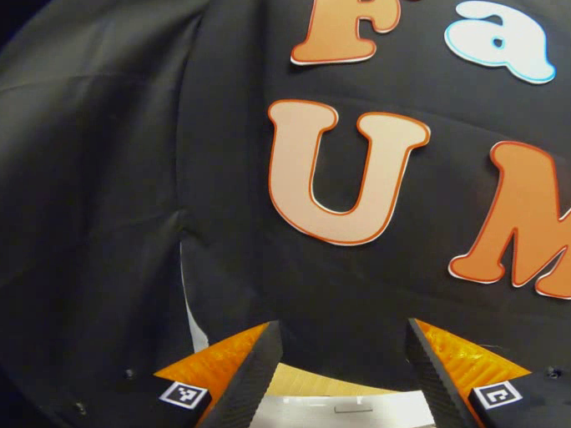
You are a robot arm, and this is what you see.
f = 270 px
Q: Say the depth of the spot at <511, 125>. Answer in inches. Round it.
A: 12 in
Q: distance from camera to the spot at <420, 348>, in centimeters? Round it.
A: 10 cm
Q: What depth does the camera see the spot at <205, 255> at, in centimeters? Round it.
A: 81 cm
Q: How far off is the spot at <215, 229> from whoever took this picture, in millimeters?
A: 771 mm
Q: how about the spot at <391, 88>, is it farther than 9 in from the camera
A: yes
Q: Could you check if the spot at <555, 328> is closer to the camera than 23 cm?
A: no
